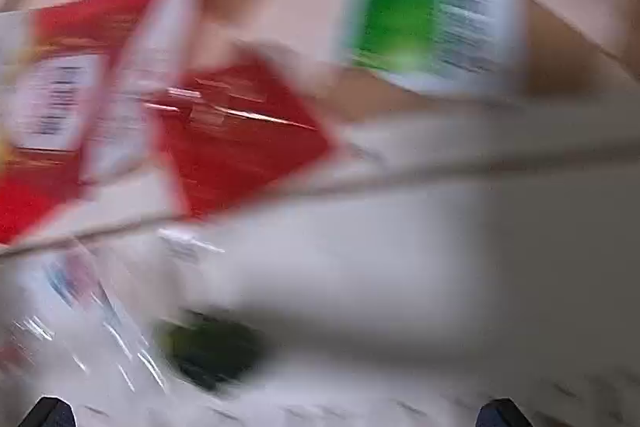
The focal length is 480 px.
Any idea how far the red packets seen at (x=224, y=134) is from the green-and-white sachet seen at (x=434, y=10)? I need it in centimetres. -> 9.7 cm
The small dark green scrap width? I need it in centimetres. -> 3.0 cm
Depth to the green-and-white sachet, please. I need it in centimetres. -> 16.2 cm
